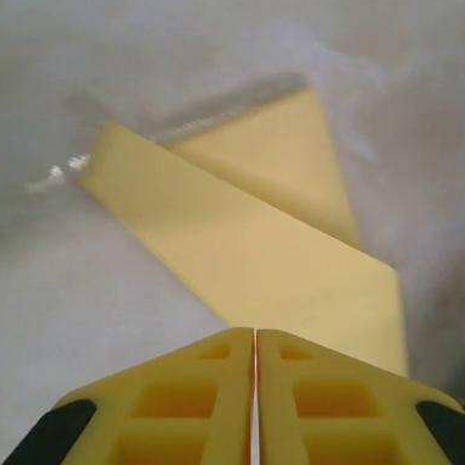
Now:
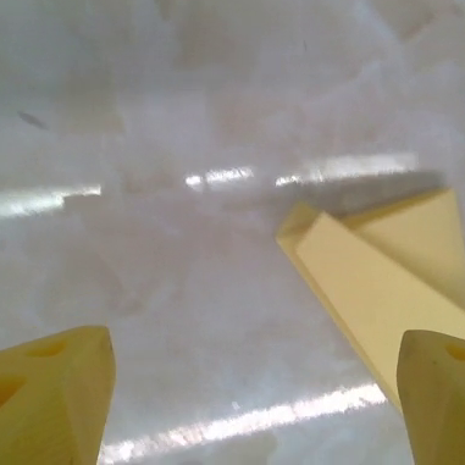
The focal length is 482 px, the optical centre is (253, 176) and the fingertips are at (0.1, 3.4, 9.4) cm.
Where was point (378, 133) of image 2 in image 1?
[213, 47]
